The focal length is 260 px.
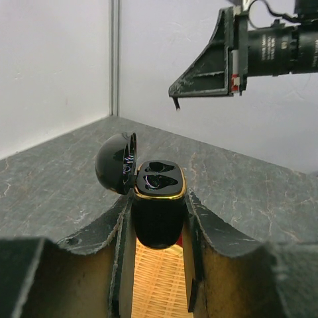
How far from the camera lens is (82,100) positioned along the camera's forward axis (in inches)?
33.99

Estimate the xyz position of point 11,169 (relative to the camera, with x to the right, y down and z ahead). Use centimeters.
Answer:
(-34.2, 2.5, 60.4)

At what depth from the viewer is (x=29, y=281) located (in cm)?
3.1

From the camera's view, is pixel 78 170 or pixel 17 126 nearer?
pixel 78 170

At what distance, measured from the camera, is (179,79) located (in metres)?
0.352

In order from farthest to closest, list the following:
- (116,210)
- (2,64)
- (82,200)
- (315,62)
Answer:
(2,64) > (82,200) > (315,62) > (116,210)

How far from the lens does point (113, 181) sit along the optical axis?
105mm

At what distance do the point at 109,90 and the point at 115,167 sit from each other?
90.8 centimetres

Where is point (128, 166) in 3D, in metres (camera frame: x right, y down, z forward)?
(-0.013, 0.003, 0.115)

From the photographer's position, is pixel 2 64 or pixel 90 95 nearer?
pixel 2 64

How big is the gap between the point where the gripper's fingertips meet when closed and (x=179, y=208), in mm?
36

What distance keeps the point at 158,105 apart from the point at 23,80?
1.386 feet

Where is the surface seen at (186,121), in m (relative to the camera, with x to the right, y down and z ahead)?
(0.093, -0.126, 0.876)

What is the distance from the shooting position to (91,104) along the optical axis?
2.965ft

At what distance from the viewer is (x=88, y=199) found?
535mm

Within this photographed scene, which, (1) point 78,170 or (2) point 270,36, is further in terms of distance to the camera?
(1) point 78,170

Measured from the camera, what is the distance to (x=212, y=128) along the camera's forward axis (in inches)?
33.05

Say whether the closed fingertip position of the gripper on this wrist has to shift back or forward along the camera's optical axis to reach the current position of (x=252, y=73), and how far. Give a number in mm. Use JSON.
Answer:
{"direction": "forward", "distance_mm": 175}

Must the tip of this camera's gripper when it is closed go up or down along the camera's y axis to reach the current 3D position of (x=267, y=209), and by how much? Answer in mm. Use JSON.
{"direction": "down", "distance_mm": 90}

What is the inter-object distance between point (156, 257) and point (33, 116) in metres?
0.542

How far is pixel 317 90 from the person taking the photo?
65.8 centimetres

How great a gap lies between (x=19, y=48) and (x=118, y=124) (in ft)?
1.200

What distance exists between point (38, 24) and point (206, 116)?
529 mm

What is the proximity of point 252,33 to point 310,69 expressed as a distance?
0.081 meters

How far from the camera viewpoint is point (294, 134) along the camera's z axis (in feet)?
2.378

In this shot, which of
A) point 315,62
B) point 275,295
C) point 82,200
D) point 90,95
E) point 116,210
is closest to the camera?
point 275,295

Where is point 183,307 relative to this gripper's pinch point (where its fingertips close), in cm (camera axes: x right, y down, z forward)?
(3.0, 17.4, 18.3)
